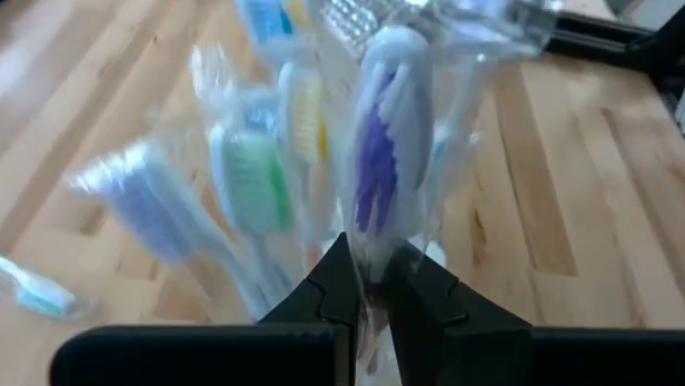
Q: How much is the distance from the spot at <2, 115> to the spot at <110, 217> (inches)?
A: 5.2 inches
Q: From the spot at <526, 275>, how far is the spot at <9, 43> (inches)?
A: 18.8 inches
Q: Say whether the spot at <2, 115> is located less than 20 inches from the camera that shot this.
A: Yep
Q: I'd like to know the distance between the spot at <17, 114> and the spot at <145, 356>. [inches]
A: 13.6 inches
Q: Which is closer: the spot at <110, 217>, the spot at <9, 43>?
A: The spot at <110, 217>
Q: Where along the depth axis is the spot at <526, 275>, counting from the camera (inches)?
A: 10.8 inches
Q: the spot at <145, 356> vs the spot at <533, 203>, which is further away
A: The spot at <533, 203>
